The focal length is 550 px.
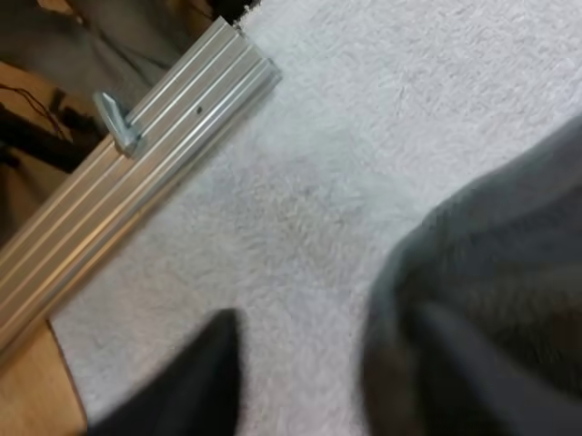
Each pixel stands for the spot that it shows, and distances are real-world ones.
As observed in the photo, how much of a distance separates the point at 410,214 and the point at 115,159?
23.4cm

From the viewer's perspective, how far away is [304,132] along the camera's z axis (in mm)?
357

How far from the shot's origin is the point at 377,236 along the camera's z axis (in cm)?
30.6

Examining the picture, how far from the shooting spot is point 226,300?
34.0 centimetres

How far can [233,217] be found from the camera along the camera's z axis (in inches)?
14.18

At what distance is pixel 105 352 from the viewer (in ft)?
1.222

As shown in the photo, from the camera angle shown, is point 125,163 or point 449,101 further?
point 125,163

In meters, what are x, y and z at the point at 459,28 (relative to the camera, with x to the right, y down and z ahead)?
(0.095, -0.116, 0.327)

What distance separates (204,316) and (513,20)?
9.81 inches

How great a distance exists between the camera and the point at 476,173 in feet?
0.955

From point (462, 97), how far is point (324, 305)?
139 millimetres

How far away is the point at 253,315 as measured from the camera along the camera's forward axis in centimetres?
32.7

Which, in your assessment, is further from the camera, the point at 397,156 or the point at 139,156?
the point at 139,156

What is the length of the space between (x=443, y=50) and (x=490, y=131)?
0.210ft

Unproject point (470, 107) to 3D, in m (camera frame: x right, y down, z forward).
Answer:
(0.095, -0.065, 0.306)

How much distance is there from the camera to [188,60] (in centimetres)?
41.2

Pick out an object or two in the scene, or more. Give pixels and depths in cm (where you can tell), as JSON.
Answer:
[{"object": "ribbed metal bar", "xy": [137, 173], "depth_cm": 40.0}, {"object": "towel", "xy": [499, 291]}]
